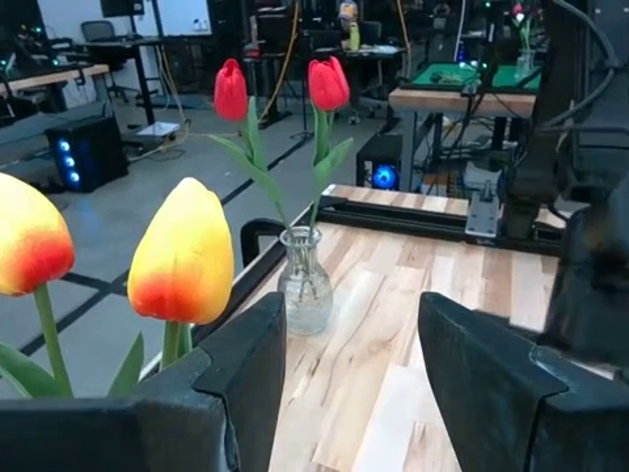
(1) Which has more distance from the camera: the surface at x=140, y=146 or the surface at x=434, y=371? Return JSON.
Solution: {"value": "surface at x=140, y=146"}
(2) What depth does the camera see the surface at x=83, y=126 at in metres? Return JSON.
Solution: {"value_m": 3.13}
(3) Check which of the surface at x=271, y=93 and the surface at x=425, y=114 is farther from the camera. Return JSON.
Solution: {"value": "surface at x=271, y=93"}
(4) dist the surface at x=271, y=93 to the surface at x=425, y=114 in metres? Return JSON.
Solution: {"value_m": 3.17}
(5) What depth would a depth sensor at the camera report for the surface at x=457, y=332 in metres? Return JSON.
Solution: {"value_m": 0.08}
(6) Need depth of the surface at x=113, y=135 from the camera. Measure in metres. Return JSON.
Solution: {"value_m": 3.38}
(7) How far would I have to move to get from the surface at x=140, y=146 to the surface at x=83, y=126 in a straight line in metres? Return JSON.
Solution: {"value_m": 0.90}
